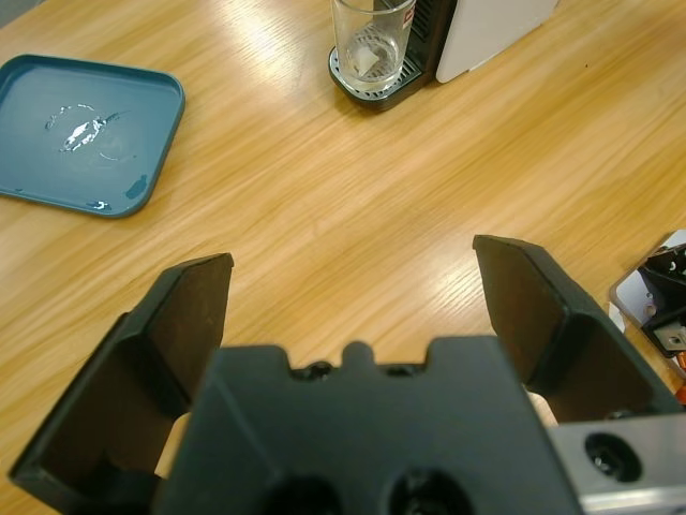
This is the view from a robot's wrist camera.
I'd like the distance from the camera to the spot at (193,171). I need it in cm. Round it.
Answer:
33 cm
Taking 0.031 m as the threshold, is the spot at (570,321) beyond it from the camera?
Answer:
yes
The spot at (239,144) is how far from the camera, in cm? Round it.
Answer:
34 cm
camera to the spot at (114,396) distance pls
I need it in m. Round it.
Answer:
0.07 m
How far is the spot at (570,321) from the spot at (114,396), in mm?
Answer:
102 mm
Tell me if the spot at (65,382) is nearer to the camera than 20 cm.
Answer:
no
